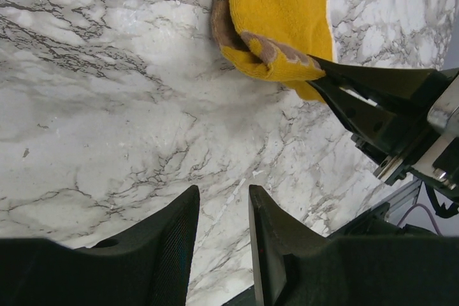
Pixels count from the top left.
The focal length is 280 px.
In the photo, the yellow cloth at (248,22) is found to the right of the gripper.
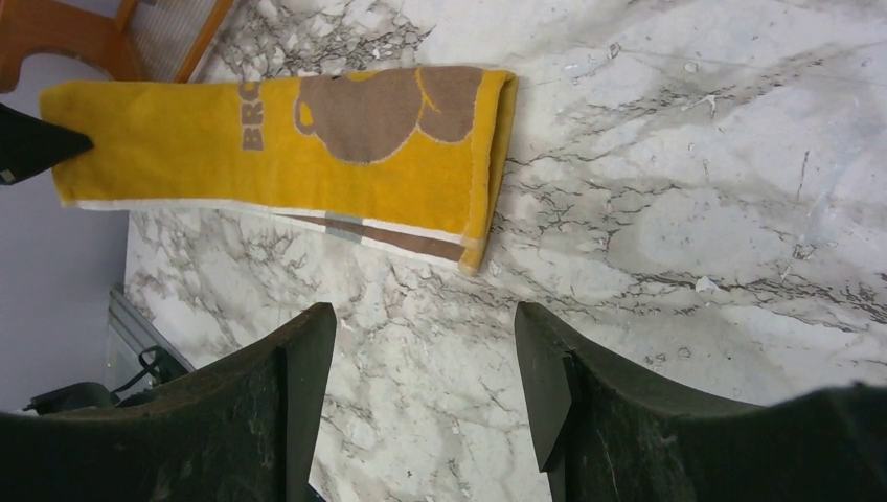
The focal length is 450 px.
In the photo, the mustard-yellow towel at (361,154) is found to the left of the gripper.
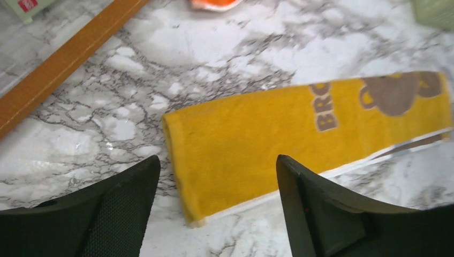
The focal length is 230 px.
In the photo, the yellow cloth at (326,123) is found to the right of the gripper.
